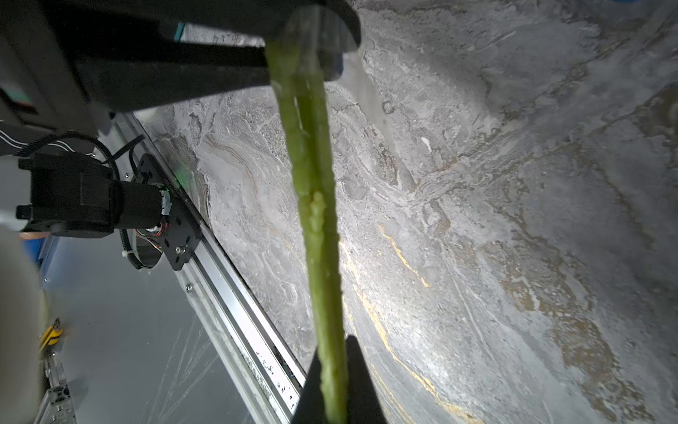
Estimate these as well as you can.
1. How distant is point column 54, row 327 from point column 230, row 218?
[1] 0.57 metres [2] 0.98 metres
1
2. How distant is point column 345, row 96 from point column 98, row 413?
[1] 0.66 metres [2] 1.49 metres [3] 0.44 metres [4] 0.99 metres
1
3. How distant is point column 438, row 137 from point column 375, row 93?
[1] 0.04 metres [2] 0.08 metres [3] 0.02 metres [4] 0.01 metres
2
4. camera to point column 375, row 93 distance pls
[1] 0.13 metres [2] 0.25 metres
2
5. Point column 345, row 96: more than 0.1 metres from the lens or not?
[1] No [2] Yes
2
